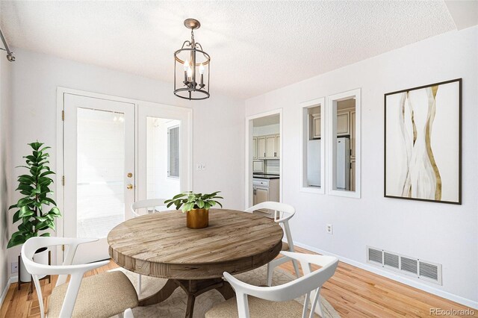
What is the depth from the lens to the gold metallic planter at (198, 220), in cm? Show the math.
Edge pixels: (186, 218), (208, 218)
Real size parallel to the image plane ≈ 17.1 cm
Size in pixels = 208 - 186 = 22 px
Focal length ≈ 240 px
Distance = focal length * real size / size in pixels = 240 * 17.1 / 22 = 186.5 cm
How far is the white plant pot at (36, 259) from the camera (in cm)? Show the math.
Edge pixels: (47, 248), (21, 281)
Real size parallel to the image plane ≈ 41.4 cm
Size in pixels = sqrt((47 - 21)^2 + (281 - 248)^2) = 42 px
Distance = focal length * real size / size in pixels = 240 * 41.4 / 42 = 236.6 cm
